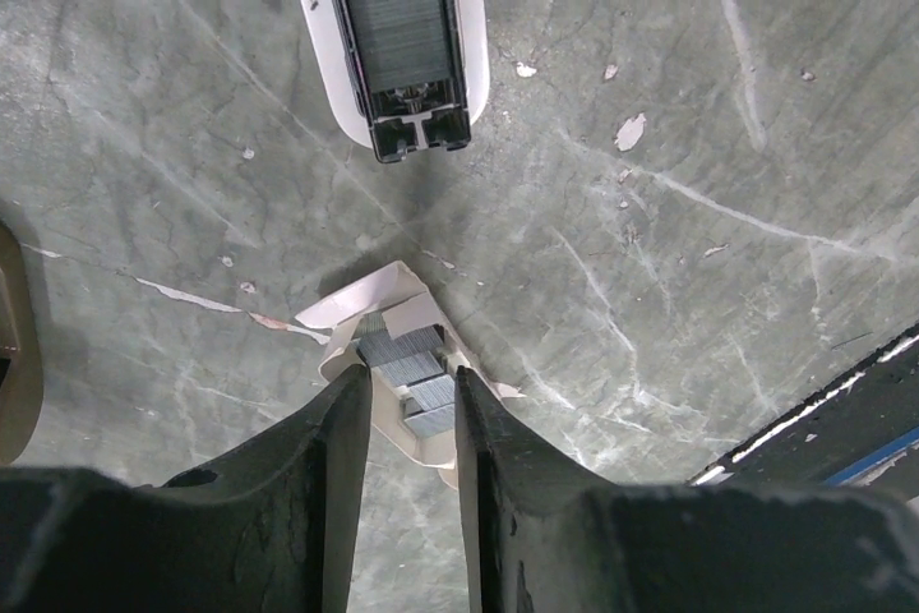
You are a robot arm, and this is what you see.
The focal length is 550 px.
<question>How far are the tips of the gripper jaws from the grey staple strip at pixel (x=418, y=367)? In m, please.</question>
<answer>0.006</answer>
